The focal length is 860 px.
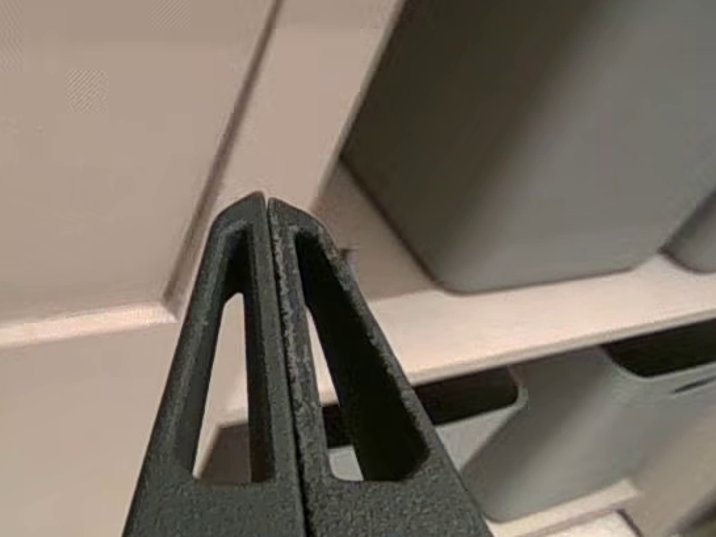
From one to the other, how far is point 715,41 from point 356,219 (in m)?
0.275

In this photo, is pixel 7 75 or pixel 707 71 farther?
pixel 707 71

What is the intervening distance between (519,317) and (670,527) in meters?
0.596

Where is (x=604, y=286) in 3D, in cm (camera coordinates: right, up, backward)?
(19.6, -1.4, -75.1)

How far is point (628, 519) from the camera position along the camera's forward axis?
1.188 meters

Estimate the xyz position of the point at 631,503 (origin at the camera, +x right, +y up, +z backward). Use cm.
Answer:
(33.8, -29.8, -117.5)

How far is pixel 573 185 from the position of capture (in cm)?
60.7

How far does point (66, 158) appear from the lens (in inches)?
11.08

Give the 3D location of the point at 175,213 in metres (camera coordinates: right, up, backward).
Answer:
(-0.073, 0.022, -0.335)

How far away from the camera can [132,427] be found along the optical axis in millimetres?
418

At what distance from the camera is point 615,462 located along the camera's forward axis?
1041 mm

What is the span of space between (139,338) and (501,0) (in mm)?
317

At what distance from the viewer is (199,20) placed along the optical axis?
265mm

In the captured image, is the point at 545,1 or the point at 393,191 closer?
the point at 545,1

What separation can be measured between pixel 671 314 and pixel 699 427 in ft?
1.242

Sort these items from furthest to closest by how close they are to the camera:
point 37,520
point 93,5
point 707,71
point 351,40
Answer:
1. point 707,71
2. point 37,520
3. point 351,40
4. point 93,5

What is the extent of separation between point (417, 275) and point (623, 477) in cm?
58.4

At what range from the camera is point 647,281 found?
77.9cm

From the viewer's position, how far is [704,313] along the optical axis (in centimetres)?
79.0

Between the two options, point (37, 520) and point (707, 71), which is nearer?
point (37, 520)

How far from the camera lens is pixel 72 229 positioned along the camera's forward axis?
12.22 inches

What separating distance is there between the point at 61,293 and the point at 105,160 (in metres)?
0.073

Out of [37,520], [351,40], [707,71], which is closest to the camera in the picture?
[351,40]
